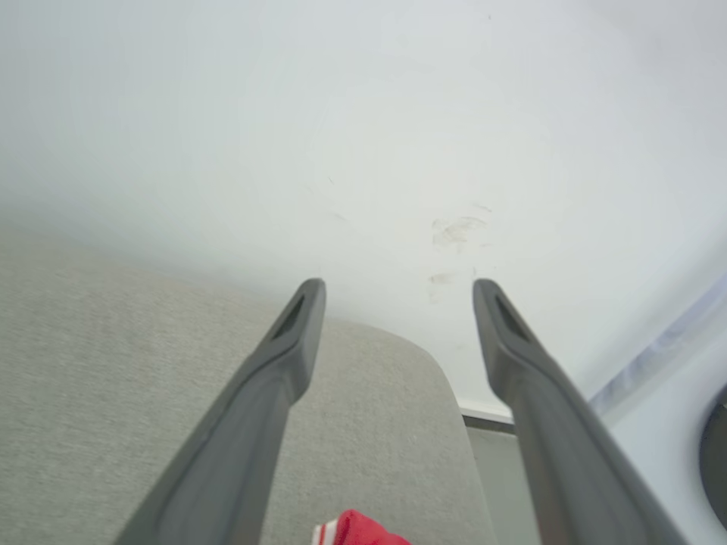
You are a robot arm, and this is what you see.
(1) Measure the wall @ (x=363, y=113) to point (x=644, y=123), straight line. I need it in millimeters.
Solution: Around 381 mm, point to point.
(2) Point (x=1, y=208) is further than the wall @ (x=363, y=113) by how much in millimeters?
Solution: Depth difference is 74 mm.
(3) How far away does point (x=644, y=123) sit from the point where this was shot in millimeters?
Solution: Its depth is about 467 mm.
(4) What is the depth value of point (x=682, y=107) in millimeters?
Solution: The camera is 452 mm from point (x=682, y=107).
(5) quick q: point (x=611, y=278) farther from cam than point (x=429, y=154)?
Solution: Yes.
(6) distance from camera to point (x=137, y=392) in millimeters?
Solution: The depth is 297 mm.
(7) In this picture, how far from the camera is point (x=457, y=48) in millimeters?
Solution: Its depth is about 436 mm.
